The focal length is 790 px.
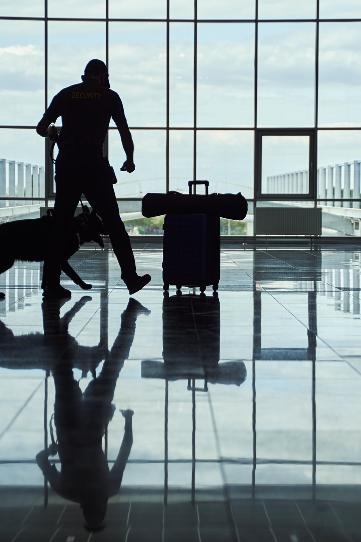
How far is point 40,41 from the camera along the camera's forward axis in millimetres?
17632

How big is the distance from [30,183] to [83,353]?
47.6 feet

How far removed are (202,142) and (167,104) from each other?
3.77ft

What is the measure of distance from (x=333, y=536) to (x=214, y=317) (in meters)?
3.55

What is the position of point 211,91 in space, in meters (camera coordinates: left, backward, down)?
(-0.69, -17.82, -4.04)

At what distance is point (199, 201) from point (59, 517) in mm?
4978

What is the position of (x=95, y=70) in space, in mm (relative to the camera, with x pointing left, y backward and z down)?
(676, -6281, -1594)

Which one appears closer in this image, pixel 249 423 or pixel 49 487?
pixel 49 487

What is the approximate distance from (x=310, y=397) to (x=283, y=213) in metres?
14.8

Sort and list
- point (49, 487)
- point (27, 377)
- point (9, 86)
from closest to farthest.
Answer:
point (49, 487) < point (27, 377) < point (9, 86)

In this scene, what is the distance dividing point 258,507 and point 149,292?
521 centimetres

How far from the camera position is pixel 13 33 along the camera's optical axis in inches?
689

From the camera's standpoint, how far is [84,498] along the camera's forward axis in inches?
73.0

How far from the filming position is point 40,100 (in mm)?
17749

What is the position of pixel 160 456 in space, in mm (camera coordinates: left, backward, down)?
(54, -2164, 504)

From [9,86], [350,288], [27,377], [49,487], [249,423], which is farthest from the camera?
[9,86]

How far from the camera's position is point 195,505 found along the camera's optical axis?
5.97ft

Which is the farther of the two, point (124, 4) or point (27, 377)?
point (124, 4)

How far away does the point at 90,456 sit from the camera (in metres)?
2.17

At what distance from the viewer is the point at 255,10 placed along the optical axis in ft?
57.8

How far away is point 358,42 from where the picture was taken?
17514mm

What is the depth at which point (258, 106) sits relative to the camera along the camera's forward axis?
1790cm

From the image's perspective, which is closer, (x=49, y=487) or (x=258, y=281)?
(x=49, y=487)
